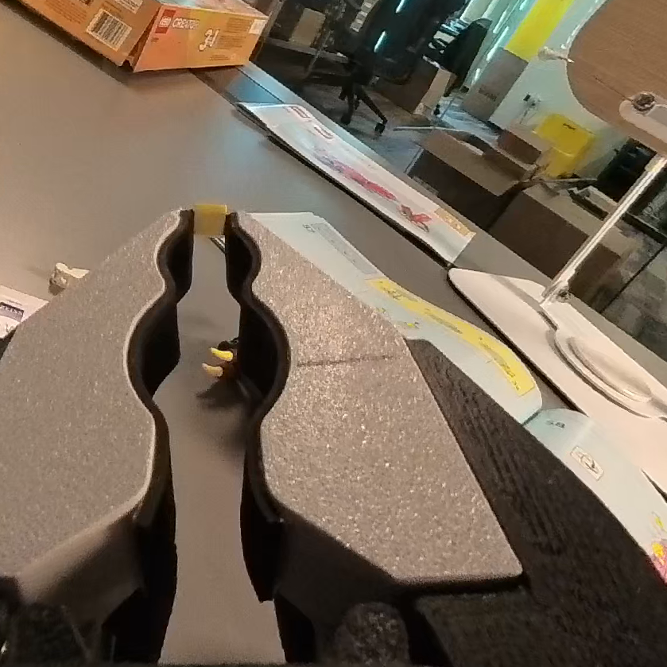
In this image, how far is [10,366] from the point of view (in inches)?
3.32

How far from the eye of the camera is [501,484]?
0.265 ft

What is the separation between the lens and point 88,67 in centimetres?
45.3

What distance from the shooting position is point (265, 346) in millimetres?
101
